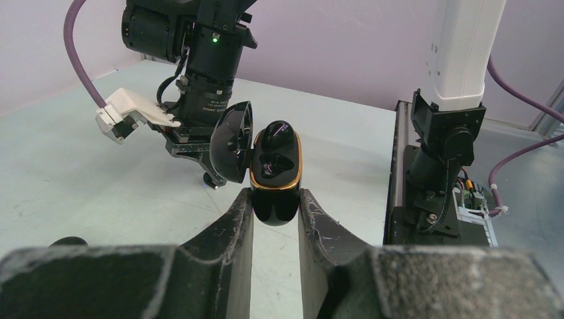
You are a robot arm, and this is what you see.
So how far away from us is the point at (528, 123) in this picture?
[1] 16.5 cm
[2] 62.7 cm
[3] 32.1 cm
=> 2
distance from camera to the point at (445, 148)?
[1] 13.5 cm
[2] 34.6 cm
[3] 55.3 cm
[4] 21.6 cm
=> 2
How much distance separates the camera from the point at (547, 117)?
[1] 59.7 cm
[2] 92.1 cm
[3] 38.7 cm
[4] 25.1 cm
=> 1
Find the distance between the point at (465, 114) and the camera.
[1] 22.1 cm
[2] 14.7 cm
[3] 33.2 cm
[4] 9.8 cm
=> 3
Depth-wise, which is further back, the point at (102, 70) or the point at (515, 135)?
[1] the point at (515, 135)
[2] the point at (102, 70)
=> 2
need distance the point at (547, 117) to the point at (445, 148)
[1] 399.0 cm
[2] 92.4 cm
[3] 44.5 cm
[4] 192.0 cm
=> 3
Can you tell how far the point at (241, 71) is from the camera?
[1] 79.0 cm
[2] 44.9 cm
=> 1
